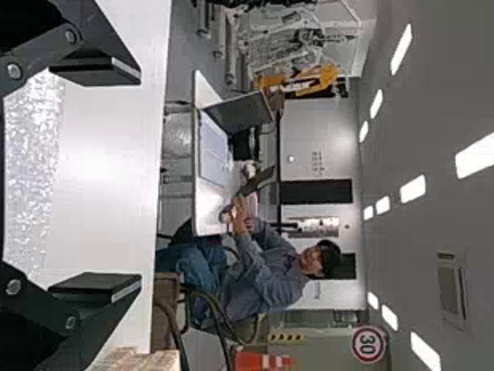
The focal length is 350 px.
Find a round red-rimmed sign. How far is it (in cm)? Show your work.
Location: (368, 343)
Endpoints: (352, 345), (386, 345)
Span in the image = 386 − 352 = 34 px
Physical span ≈ 44.1 cm
Distance = focal length × physical span ÷ span in the image = 350 × 44.1 ÷ 34 = 454.0 cm
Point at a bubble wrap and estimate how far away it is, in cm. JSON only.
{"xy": [34, 103], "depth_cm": 29.8}
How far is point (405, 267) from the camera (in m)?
6.036
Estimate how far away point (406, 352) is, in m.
5.982
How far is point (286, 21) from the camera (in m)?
5.058
